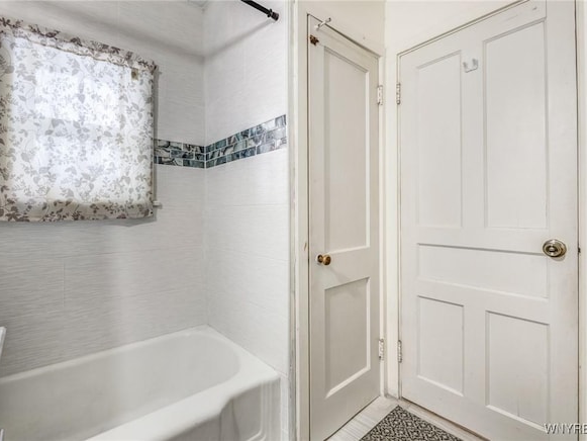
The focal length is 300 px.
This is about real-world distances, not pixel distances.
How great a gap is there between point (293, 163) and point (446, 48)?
0.97 metres

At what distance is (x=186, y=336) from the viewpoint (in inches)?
67.9

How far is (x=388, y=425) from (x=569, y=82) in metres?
1.69

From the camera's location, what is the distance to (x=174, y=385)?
1614 millimetres

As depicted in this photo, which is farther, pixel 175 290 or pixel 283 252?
pixel 175 290

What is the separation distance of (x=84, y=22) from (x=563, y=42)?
6.94 feet

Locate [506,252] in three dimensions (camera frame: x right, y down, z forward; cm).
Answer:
(93, 14, 134)

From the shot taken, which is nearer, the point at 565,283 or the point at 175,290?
the point at 565,283

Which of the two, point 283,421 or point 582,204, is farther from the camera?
point 283,421

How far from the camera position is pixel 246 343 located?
156 centimetres

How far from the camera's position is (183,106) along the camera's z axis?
1786mm

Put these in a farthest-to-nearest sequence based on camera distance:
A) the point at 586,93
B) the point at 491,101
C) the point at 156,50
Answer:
the point at 156,50, the point at 491,101, the point at 586,93

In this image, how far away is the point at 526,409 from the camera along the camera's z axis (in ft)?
4.27

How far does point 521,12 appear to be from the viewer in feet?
4.17

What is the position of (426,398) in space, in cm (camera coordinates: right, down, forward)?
(70, 94, 160)

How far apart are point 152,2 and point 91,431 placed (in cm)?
226

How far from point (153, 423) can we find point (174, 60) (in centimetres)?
183

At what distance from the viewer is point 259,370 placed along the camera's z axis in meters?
1.37

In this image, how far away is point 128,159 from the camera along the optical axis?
4.95 feet

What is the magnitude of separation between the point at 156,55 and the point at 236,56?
49 centimetres

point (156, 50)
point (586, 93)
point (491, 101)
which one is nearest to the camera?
point (586, 93)

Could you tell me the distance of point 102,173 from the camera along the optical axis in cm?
143

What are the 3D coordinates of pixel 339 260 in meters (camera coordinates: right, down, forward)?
(0.23, 0.20, 1.48)
